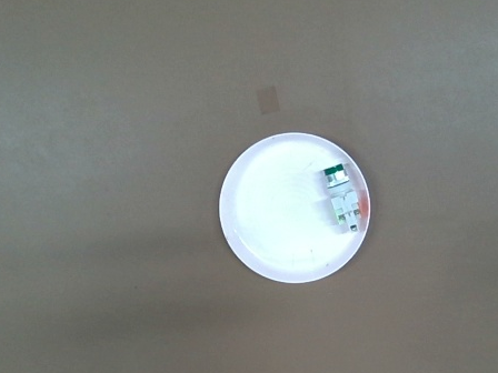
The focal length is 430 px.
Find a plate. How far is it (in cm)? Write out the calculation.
Position in the image: (278, 220)
Opposite edges: (219, 207), (369, 207)
Span in the image = 369 - 219 = 150 px
True span ≈ 18.4 cm
Depth = focal length × true span / span in the image = 430 × 18.4 / 150 = 52.7 cm
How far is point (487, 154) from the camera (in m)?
0.510
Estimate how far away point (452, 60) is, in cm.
49.1
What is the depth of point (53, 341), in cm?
60.2
